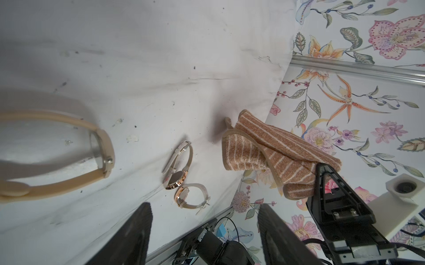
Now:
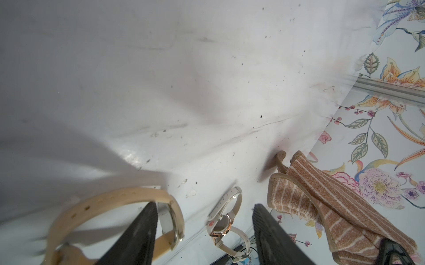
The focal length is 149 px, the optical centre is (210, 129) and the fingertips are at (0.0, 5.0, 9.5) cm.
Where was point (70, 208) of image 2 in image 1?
out of view
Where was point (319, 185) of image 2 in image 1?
[262, 132]
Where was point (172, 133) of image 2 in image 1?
[87, 57]
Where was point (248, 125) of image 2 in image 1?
[182, 73]
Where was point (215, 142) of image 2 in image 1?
[145, 80]
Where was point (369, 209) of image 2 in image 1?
[305, 144]
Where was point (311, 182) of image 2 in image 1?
[256, 131]
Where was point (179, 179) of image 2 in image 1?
[111, 117]
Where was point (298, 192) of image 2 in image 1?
[247, 145]
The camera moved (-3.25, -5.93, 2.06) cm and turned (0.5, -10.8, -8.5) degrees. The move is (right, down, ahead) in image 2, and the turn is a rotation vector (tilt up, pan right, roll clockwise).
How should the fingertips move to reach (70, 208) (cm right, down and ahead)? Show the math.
Match in image 1: out of view, so can't triangulate
Depth: about 7.9 cm
Right of the camera: about -7.5 cm
Down from the camera: about 4.0 cm
Offset = (right, down, depth) - fingertips = (-7.5, 4.0, 7.9) - (0.0, 5.0, 9.5) = (-7.5, -1.0, -1.6) cm
Between the fingers? no
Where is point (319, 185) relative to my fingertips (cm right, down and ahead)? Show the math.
Match in image 1: (262, 132)
Lens distortion: small
Without the rotation = (262, 132) rotated by (-0.5, 10.8, 8.5) degrees = (295, 144)
Shift in y = 144 - 185 = -41 px
Pixels from centre = 144 - 129 = 15 px
Depth = (focal length * move down - pixels from centre * move ahead) / shift = (149 * (-5.93) - 15 * 2.06) / (-41) = (-883.57 - 30.9) / (-41) = -914.47 / (-41) = 22.3 cm
Right of the camera: about 16.3 cm
Down from the camera: about 7.9 cm
Offset = (right, down, depth) - fingertips = (16.3, 7.9, 22.3) - (0.0, 5.0, 9.5) = (16.3, 2.9, 12.8) cm
Between the fingers? no
